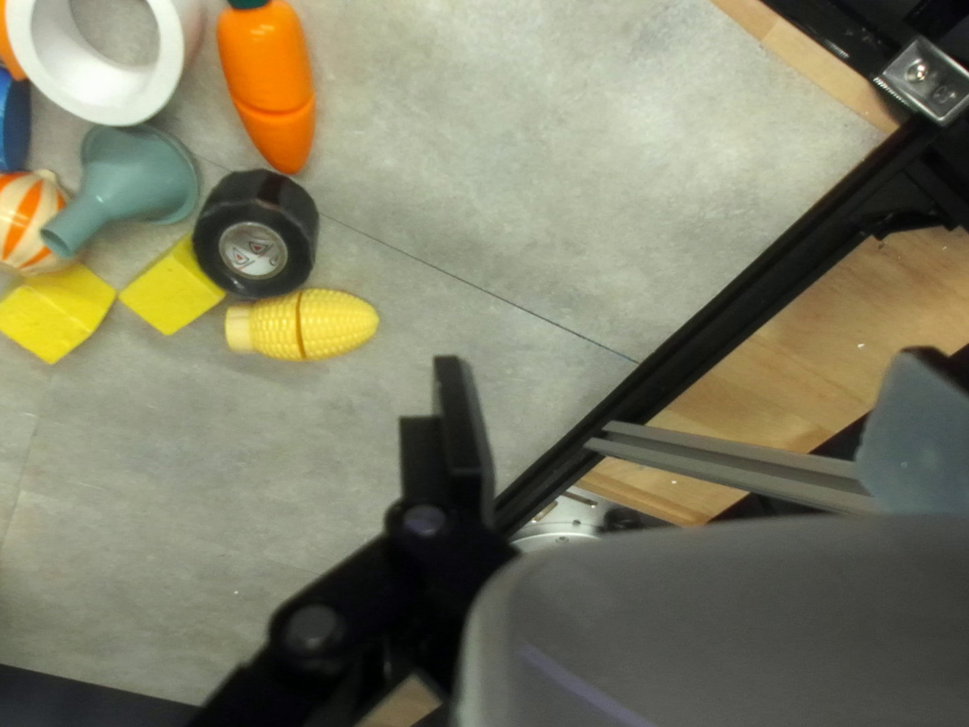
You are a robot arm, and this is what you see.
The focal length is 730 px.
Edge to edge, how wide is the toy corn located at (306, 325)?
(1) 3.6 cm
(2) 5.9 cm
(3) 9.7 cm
(1) 3.6 cm

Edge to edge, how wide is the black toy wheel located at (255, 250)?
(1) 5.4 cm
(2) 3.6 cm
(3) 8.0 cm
(1) 5.4 cm

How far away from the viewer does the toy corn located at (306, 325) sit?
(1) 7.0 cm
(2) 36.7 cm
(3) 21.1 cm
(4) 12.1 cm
(2) 36.7 cm

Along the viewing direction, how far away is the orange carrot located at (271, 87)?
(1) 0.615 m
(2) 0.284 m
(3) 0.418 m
(2) 0.284 m

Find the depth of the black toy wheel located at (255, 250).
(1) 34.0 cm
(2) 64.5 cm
(1) 34.0 cm

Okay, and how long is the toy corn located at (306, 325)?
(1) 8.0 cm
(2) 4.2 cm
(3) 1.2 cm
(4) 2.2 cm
(1) 8.0 cm

